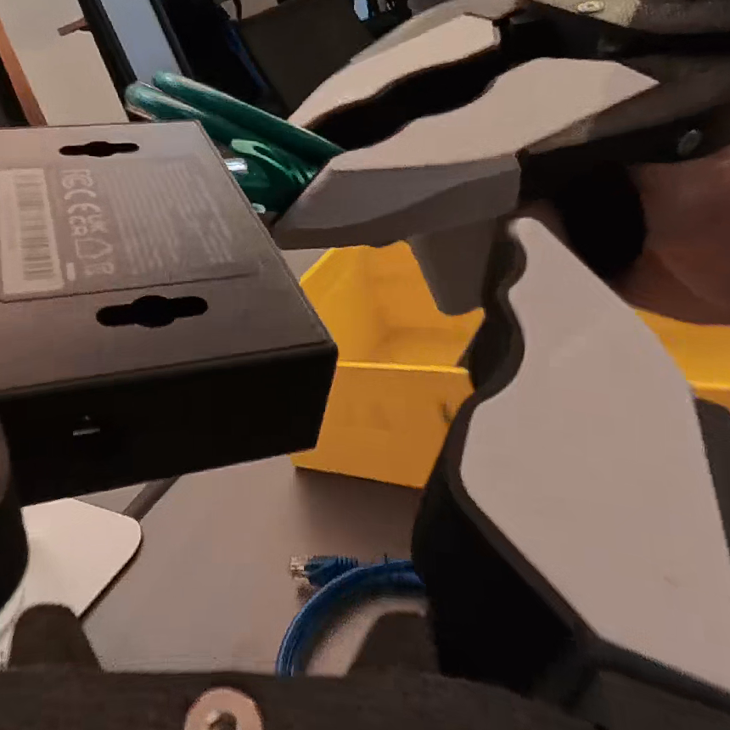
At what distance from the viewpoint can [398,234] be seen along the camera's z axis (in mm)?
158

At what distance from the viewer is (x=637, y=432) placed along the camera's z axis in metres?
0.09

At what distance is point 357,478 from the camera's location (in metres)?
0.49

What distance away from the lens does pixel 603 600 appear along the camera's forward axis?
7.2 cm

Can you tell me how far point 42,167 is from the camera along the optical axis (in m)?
0.12

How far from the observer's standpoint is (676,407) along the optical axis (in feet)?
0.31

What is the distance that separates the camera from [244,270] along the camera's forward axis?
0.373 ft

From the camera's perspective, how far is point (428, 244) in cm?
17.1

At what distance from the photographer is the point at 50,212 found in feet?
0.36
